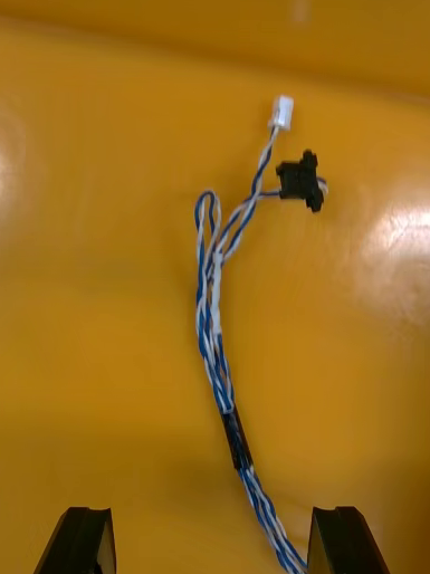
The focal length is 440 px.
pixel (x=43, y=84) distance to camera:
13 cm
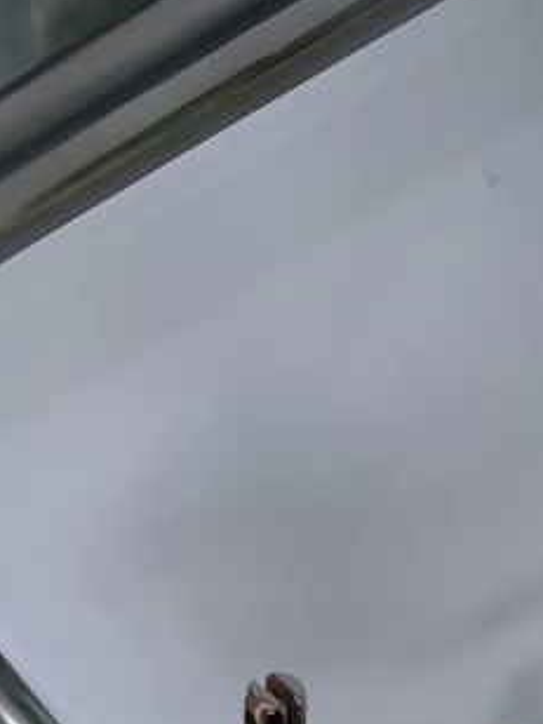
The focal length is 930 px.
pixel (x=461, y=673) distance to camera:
15 cm
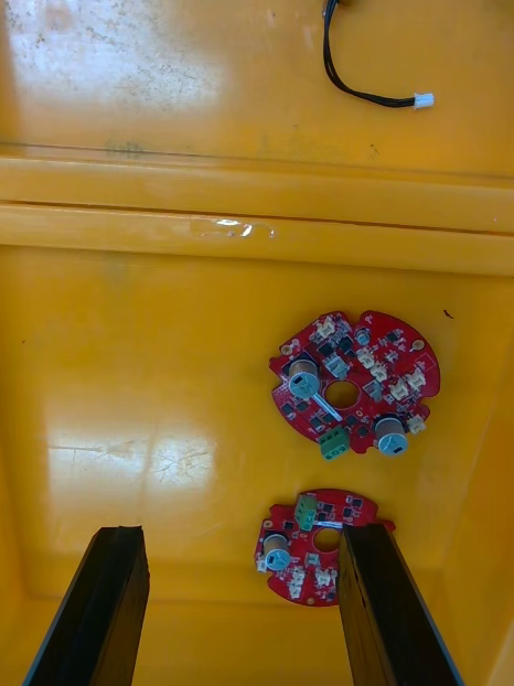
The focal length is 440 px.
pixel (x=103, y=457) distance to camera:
27 cm
